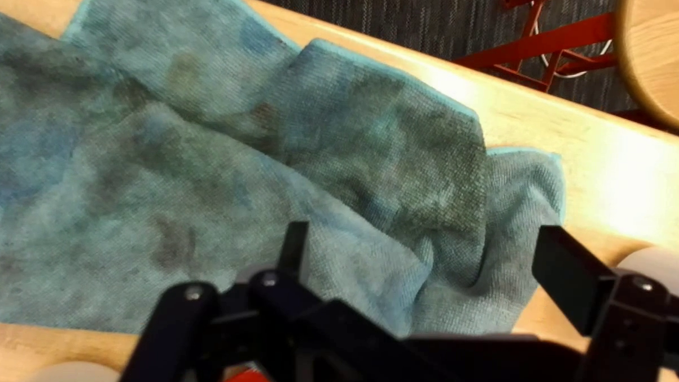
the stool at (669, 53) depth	60.4 cm
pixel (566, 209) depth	27.7 cm
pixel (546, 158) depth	26.3 cm
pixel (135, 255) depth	23.7 cm
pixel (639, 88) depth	61.0 cm
